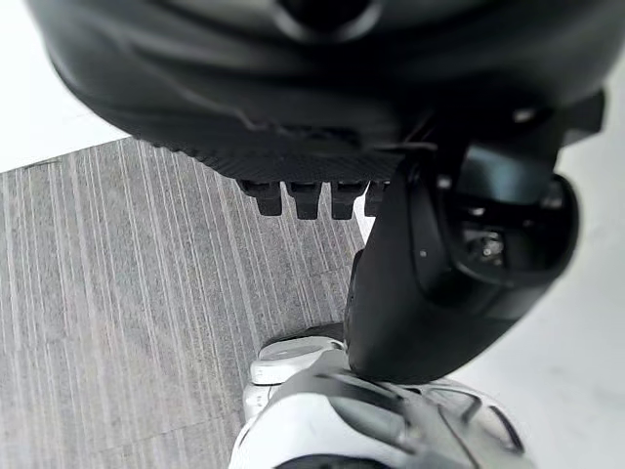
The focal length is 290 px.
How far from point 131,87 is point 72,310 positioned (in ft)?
2.494

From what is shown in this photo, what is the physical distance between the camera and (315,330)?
595mm

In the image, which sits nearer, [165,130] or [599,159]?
[165,130]

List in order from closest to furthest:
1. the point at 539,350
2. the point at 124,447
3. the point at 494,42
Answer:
the point at 494,42, the point at 539,350, the point at 124,447

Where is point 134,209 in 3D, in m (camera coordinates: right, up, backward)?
(-0.428, 0.093, -0.644)

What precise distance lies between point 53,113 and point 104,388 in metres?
0.547

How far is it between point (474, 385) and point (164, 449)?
0.580 meters

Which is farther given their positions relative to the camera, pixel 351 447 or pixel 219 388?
pixel 219 388

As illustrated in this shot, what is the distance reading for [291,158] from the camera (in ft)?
0.216

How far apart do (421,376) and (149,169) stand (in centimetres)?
76.1

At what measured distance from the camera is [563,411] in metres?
0.179

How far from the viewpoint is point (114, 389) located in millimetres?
571

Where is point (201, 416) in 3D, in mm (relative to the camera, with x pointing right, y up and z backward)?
(-242, -319, -563)

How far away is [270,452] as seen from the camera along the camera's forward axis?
9.5cm

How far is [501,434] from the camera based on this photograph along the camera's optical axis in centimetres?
15.1

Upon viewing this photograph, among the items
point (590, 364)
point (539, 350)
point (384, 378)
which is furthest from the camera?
point (539, 350)

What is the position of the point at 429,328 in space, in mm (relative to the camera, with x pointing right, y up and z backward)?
(21, -16, -59)

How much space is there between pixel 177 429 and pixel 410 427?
0.633m

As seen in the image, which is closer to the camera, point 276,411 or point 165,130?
point 165,130

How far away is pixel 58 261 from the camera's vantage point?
620 millimetres

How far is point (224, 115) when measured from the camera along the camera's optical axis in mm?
49

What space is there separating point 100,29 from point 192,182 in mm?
688

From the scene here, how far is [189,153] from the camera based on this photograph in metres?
0.064
